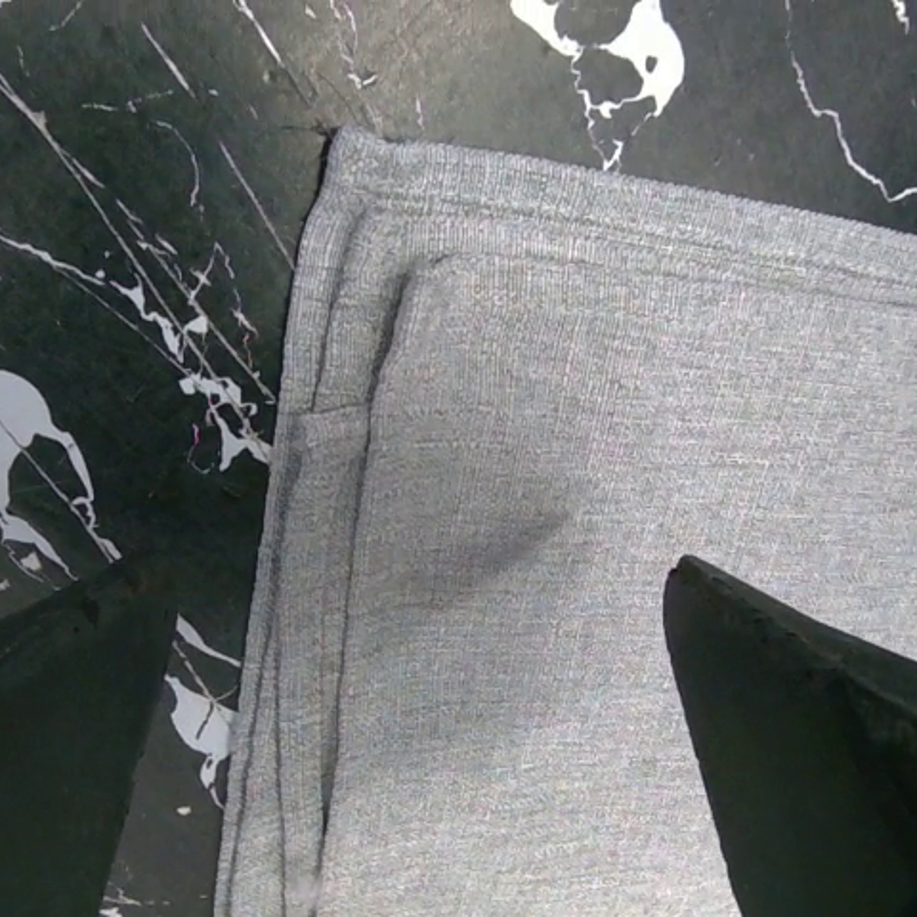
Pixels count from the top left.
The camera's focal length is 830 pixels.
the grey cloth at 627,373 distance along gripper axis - 39 mm
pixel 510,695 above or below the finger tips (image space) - Below
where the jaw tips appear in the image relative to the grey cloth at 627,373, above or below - Below
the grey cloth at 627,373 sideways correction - Right: 42 mm
